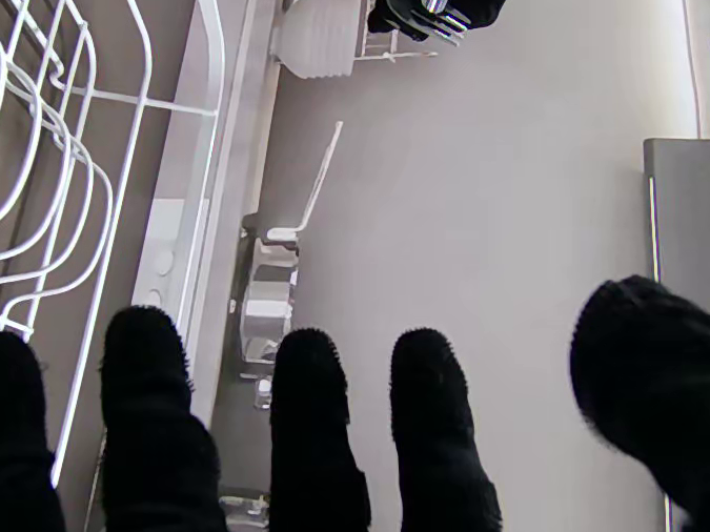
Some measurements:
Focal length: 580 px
Q: How far back from the lens is point column 293, row 117? [centimetres] Digits only.
A: 71.8
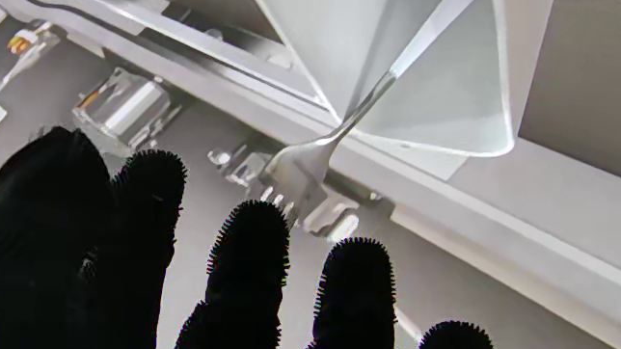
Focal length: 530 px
Q: How far back from the lens is point column 207, row 228? [centimetres] Digits only.
A: 45.1
